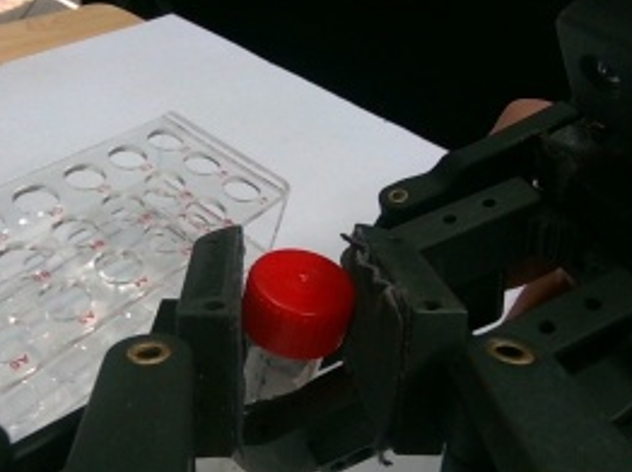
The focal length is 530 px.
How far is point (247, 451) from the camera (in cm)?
10.7
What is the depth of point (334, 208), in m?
0.355
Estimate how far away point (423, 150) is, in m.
0.434
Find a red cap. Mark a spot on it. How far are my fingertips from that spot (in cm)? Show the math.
Where the fingertips would meet: at (293, 288), depth ≈ 11.4 cm
Red cap: at (300, 292), depth ≈ 9.1 cm
Ahead = object depth - fingertip depth = 9.1 - 11.4 = -2.3 cm
Right of the fingertips ≈ -0.1 cm
Down from the fingertips ≈ -0.1 cm
Straight-line distance = sqrt(ahead^2 + right^2 + down^2) = sqrt((-2.3)^2 + (-0.1)^2 + (-0.1)^2) = 2.3 cm
